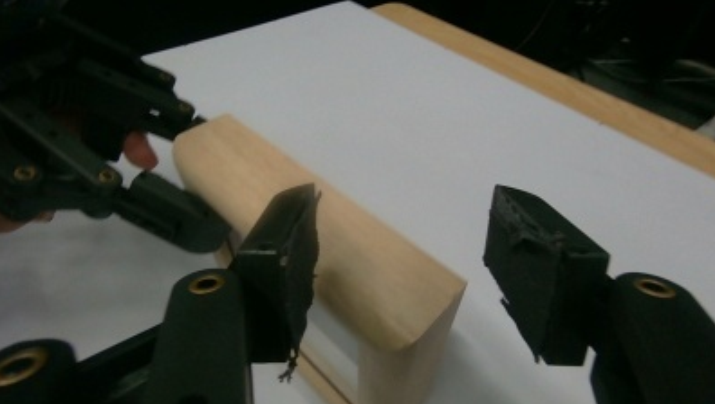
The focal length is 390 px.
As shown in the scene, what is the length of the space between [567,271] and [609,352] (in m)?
0.014

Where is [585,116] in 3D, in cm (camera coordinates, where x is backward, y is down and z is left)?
(-37.4, -8.3, -22.2)

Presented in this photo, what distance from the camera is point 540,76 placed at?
0.467 m

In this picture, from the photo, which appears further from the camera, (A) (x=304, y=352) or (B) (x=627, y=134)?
(B) (x=627, y=134)

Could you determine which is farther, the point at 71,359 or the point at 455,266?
the point at 455,266

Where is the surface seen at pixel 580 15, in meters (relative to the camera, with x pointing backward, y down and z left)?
(-1.503, -0.732, -0.873)

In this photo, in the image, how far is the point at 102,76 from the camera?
0.170m

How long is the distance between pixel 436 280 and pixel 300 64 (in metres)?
0.388

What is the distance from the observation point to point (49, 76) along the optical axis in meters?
0.162

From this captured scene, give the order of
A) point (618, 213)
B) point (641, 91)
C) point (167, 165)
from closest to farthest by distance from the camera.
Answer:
point (618, 213), point (167, 165), point (641, 91)

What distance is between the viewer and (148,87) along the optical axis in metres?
0.183

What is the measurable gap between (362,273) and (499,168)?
0.788ft

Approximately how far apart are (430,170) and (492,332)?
0.463 ft

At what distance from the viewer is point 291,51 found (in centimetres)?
47.1

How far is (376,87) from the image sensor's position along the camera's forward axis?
1.350 feet

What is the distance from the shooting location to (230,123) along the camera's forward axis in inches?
6.79

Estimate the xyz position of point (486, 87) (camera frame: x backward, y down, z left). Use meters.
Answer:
(-0.412, -0.122, -0.137)

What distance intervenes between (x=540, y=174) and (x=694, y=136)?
20.4 cm

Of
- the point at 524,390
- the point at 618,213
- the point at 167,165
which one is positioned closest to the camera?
the point at 524,390

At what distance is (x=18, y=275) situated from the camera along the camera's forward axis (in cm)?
25.2

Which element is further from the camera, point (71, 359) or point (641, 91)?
point (641, 91)

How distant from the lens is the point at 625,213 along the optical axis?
286 millimetres

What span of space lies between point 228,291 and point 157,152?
1.030 feet
